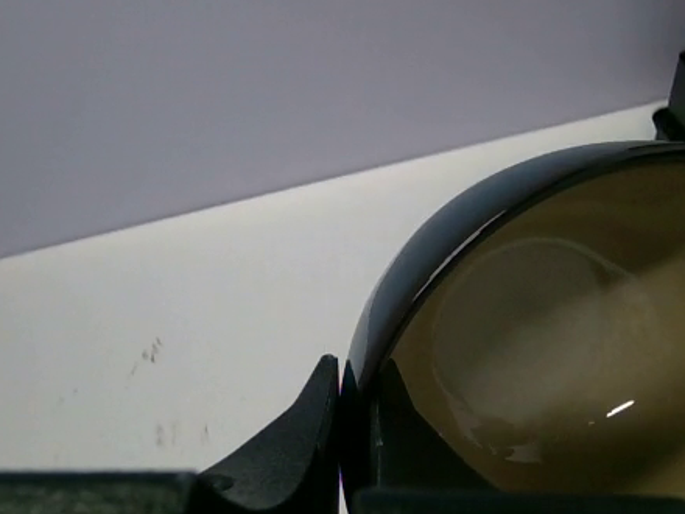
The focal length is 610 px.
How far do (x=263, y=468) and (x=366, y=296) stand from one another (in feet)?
1.511

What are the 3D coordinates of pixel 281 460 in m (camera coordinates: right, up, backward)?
(-0.008, -0.028, -0.083)

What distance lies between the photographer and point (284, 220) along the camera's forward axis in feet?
2.055

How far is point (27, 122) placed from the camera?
570 millimetres

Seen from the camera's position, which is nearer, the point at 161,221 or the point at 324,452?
the point at 324,452

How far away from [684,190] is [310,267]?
46.0 centimetres

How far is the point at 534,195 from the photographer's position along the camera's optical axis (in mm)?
109

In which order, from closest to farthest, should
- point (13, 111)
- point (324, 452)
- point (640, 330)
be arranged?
point (324, 452) < point (640, 330) < point (13, 111)

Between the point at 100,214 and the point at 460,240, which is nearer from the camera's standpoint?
the point at 460,240

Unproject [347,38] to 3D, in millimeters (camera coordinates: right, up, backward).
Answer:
(5, 190, -544)

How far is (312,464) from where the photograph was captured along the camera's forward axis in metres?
0.082

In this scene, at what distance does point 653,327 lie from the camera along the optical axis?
0.527 ft

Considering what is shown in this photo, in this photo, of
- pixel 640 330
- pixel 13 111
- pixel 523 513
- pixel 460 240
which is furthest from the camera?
pixel 13 111

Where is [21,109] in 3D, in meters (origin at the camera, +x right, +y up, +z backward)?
(-0.281, 0.128, -0.561)

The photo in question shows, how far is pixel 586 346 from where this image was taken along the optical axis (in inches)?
6.54

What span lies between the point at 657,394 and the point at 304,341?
1.252ft

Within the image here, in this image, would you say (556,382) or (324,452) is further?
(556,382)

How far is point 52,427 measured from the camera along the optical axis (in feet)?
1.702

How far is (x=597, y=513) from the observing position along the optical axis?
0.100 feet

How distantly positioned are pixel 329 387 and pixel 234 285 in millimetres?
474

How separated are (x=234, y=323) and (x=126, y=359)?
0.328ft

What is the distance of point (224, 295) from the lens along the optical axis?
575 mm

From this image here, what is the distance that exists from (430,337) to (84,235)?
1.941ft
